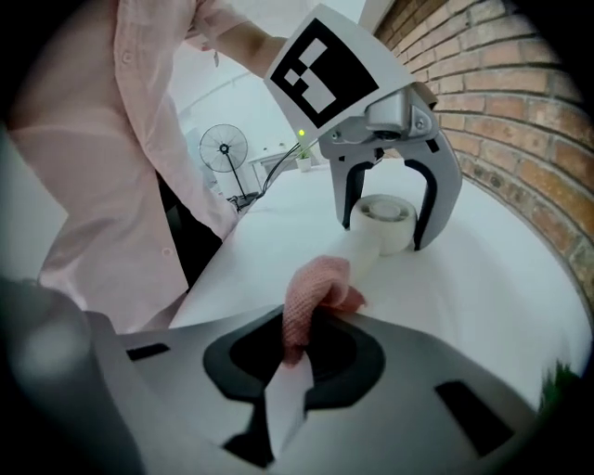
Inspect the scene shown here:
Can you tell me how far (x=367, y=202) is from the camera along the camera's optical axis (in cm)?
14.7

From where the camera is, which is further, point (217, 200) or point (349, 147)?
point (217, 200)

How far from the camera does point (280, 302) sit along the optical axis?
121 mm

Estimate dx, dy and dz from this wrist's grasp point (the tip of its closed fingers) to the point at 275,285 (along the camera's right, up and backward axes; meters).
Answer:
(-0.016, 0.001, -0.032)

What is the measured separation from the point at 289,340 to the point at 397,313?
86 millimetres

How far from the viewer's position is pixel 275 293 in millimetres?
131

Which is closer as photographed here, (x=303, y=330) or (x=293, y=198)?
(x=303, y=330)

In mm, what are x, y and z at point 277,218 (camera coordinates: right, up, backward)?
(-36, 30, -247)

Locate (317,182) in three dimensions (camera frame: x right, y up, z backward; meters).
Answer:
(0.053, 0.140, -0.356)

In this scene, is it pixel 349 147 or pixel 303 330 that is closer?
pixel 303 330

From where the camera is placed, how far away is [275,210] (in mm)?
276

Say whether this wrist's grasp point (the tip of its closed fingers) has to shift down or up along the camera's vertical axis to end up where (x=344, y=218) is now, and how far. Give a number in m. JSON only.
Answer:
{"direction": "up", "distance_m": 0.073}

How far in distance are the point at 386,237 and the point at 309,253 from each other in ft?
0.280

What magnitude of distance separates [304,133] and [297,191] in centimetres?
24.0

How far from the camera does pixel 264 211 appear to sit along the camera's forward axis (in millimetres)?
284

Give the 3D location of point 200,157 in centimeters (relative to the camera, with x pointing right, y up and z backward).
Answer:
(-164.8, 132.7, -191.8)

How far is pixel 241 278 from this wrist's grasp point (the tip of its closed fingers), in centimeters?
7.5

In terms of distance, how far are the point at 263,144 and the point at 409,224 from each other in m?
2.367

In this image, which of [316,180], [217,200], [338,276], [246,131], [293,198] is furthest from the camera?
[246,131]

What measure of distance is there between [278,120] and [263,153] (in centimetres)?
56.2

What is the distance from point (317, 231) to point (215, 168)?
2589 millimetres

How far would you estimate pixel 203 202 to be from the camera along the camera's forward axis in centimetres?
21.1

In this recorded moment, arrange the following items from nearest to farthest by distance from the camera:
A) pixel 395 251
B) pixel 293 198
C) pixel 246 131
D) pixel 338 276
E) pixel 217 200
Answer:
pixel 338 276 → pixel 395 251 → pixel 217 200 → pixel 293 198 → pixel 246 131

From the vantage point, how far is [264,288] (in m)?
0.137

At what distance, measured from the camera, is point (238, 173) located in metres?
2.218

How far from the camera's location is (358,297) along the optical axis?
103 mm

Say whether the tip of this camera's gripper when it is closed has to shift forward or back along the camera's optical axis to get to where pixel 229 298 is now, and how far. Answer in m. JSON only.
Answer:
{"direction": "forward", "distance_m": 0.028}
